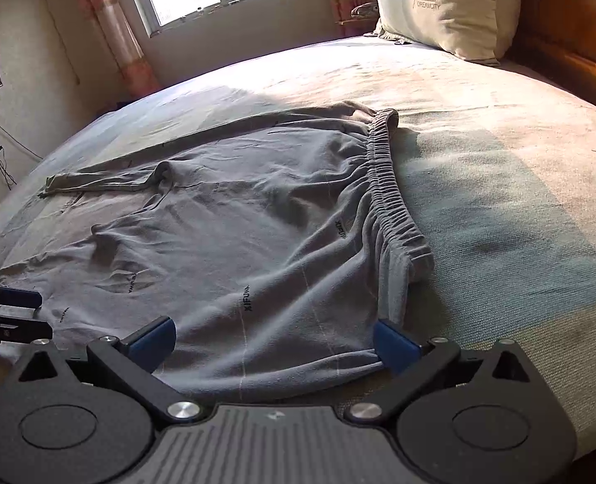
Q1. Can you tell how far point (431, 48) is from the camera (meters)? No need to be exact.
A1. 0.70

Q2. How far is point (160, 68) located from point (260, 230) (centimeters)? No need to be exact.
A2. 279

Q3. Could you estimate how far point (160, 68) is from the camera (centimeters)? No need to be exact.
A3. 224

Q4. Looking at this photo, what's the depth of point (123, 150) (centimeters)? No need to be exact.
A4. 58

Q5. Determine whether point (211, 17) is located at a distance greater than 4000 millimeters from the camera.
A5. no

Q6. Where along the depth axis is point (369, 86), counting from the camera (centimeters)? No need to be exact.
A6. 47

